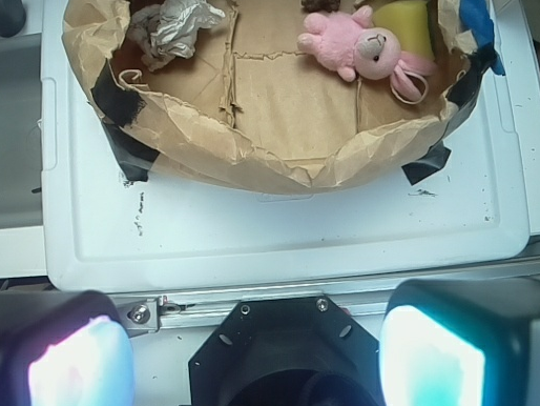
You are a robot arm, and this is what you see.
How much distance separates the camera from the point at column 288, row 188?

The estimated depth of the point at column 288, row 188 from the camera is 6.7 in.

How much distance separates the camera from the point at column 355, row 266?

The estimated depth of the point at column 355, row 266 from the camera is 11.5 in.

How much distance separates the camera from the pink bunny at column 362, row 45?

The estimated depth of the pink bunny at column 362, row 45 from the camera is 9.9 in.

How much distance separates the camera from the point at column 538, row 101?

The estimated depth of the point at column 538, row 101 from the camera is 12.2 in.

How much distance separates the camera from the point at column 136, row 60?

The estimated depth of the point at column 136, row 60 from the camera is 11.3 in.

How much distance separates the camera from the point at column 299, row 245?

The estimated depth of the point at column 299, row 245 from the camera is 11.4 in.

